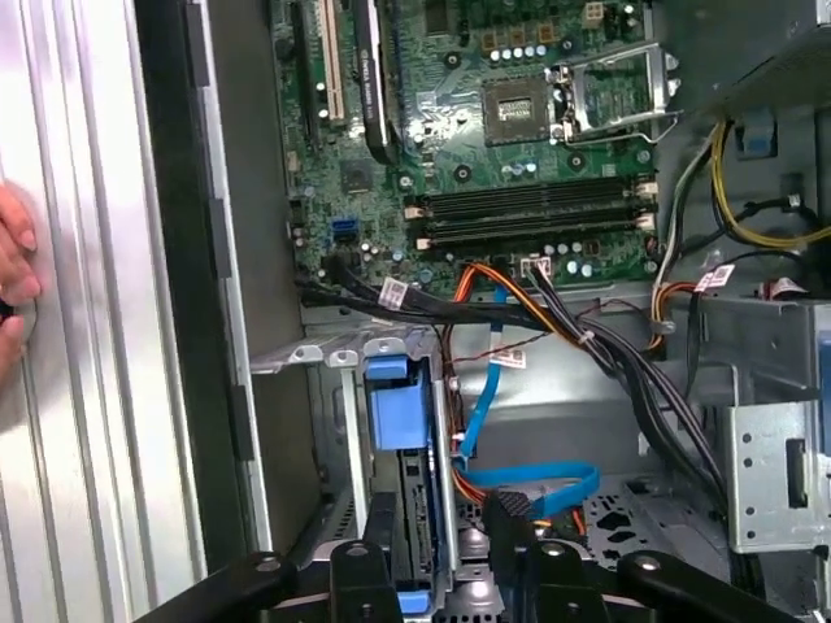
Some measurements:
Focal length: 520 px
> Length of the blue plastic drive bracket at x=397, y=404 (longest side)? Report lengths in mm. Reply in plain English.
I make the blue plastic drive bracket at x=397, y=404 about 41 mm.
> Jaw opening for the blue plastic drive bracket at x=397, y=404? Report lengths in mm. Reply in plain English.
I'd put it at 24 mm.
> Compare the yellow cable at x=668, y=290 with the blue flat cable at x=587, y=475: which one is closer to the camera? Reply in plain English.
The blue flat cable is closer.
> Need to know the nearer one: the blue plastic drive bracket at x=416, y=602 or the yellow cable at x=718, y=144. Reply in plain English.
The closer one is the blue plastic drive bracket.
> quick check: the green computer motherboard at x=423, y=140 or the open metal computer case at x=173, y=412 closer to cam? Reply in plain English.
It's the green computer motherboard.
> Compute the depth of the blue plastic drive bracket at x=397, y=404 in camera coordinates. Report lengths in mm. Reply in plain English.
220 mm, roughly.
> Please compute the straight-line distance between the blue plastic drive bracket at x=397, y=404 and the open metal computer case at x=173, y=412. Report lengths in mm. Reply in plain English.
It comes to 263 mm.
